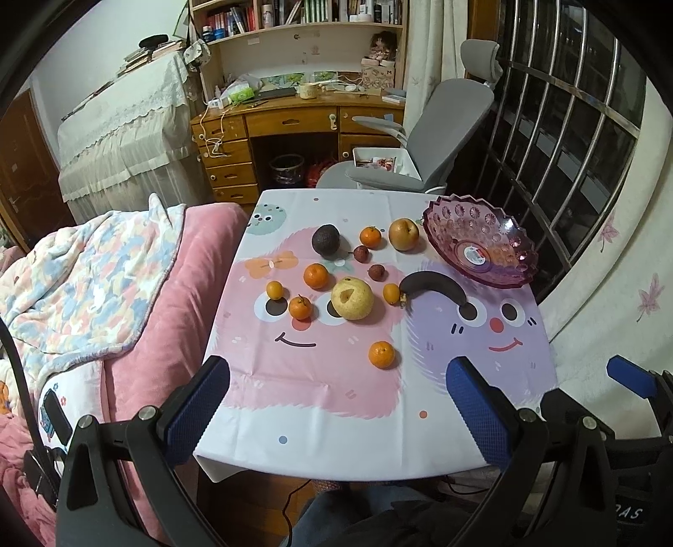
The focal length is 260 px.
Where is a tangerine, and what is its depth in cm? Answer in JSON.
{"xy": [382, 354], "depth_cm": 37.7}
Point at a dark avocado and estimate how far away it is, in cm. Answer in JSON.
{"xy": [326, 242], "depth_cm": 49.2}
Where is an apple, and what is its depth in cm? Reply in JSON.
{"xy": [403, 232], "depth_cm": 49.7}
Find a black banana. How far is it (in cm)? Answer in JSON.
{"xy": [417, 282], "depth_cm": 46.0}
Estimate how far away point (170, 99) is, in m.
0.977
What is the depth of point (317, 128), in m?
1.171
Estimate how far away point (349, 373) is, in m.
0.391
